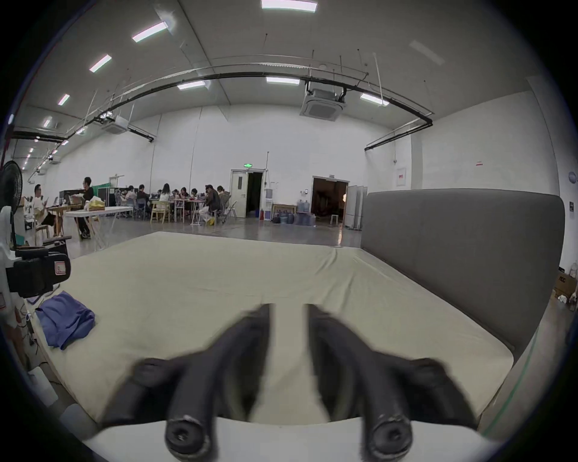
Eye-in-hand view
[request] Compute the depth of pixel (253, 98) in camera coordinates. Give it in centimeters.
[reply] 569.5cm
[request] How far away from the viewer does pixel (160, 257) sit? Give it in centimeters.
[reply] 79.3cm
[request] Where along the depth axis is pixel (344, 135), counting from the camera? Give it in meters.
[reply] 6.696m
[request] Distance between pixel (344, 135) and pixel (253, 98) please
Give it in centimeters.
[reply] 434.3cm
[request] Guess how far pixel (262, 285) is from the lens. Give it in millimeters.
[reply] 676mm
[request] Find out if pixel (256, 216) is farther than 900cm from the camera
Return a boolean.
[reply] false
